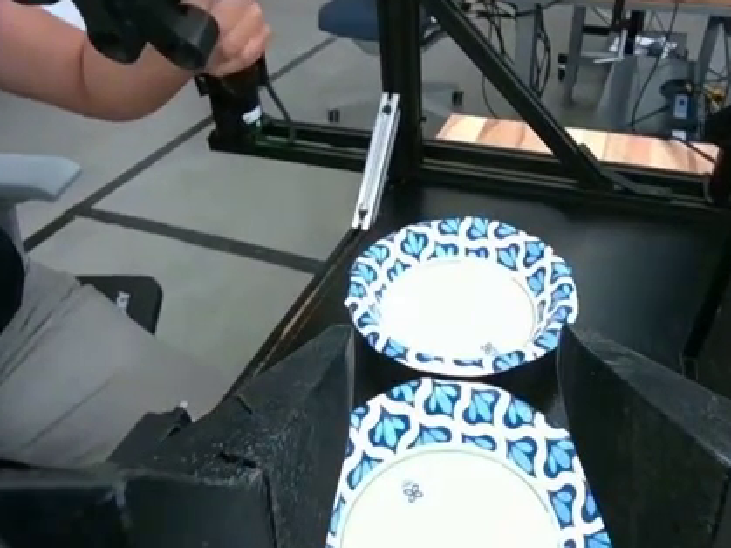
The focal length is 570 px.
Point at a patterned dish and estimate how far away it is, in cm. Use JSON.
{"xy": [463, 294], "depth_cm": 51.5}
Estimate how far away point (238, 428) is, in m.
0.07
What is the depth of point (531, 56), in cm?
168.6
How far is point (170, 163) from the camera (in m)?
2.65
